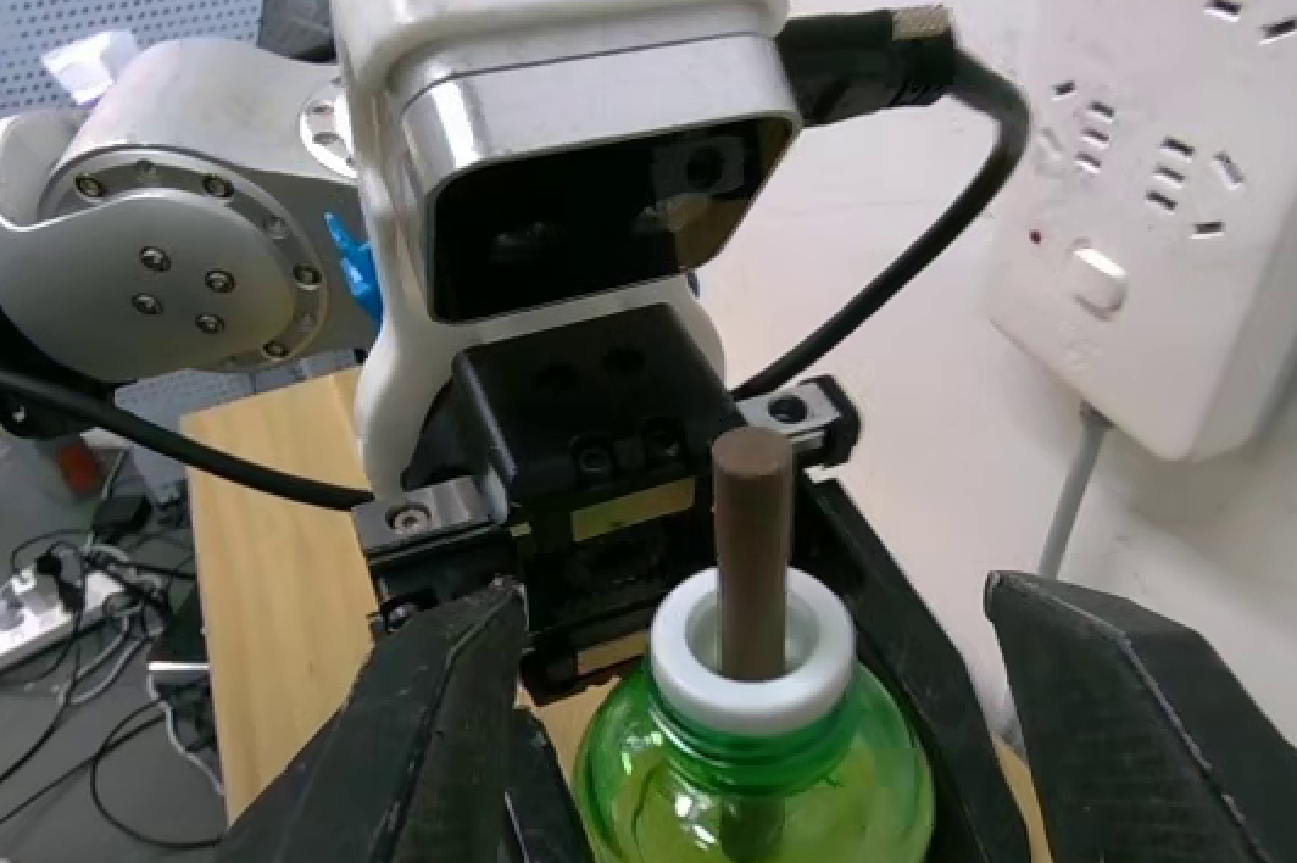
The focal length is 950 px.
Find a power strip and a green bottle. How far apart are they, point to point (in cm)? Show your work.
Power strip: pixel (37, 625), depth ≈ 126.2 cm
Green bottle: pixel (759, 813), depth ≈ 11.2 cm
Gap in the image plane ≈ 90.4 cm
Depth gap = 126.2 − 11.2 = 115.0 cm
Straight-line distance = √(gap in the image plane² + depth gap²) = √(90.4² + 115.0²) = 146.3 cm
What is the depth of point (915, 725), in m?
0.13
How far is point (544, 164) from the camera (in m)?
0.10
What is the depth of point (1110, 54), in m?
0.21
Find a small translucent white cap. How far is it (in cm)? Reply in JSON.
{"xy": [795, 698], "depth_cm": 10.4}
